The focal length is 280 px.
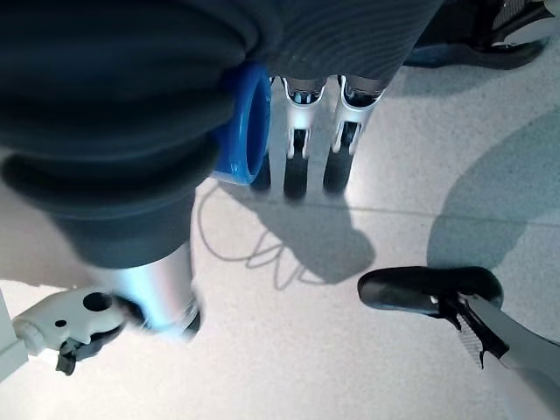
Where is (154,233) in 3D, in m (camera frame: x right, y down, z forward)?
(-0.041, 0.004, 0.102)

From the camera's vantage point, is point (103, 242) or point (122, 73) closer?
point (122, 73)

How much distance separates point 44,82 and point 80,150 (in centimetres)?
1.5

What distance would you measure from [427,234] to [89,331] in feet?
1.69

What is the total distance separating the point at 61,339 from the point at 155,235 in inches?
13.30

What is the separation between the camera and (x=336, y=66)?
0.08 metres

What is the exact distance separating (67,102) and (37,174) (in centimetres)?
2.6

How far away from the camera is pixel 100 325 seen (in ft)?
1.20

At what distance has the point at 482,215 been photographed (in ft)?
1.44

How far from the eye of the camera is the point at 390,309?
1.566 feet

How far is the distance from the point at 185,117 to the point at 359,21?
47 mm

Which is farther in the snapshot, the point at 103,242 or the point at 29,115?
the point at 103,242

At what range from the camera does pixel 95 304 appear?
0.39 m

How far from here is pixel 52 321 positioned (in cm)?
34.2

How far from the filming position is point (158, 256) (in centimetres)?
11.9

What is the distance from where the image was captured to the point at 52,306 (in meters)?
0.35

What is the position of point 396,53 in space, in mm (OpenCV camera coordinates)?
(38, -50, 81)

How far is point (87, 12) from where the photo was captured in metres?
0.05

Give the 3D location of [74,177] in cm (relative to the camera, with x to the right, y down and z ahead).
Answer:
(-4.9, -1.2, 7.1)
